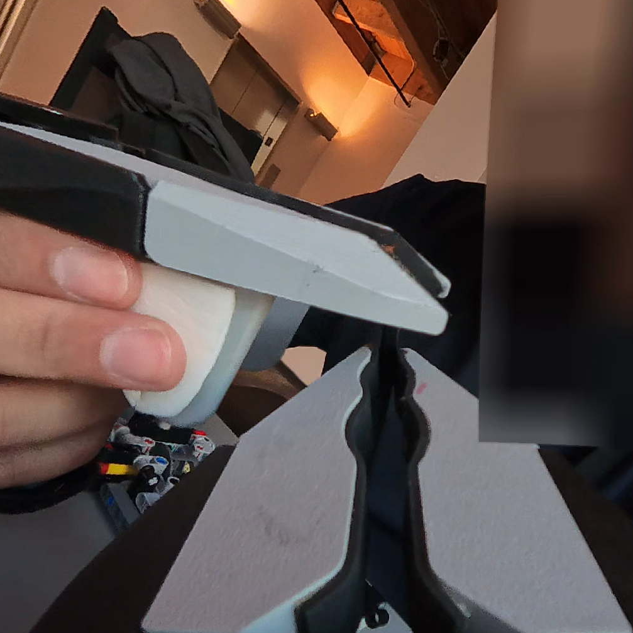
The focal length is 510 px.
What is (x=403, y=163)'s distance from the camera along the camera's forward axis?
133.11 inches

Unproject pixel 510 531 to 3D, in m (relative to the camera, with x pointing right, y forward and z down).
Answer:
(0.030, 0.070, 0.033)

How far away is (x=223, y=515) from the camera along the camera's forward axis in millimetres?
80

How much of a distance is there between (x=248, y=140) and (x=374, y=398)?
60.80 inches

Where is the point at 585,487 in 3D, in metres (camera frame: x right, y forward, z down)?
(0.046, 0.077, 0.029)

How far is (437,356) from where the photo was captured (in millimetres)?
357

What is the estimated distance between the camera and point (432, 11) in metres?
4.492

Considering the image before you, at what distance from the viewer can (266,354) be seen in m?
0.181

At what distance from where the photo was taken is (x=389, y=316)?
0.111 metres

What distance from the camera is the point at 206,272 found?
0.363 feet

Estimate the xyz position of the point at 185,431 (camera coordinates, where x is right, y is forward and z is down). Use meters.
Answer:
(-0.076, 0.307, 0.070)

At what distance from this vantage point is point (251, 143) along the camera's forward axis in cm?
157.4

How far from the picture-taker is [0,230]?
4.71 inches
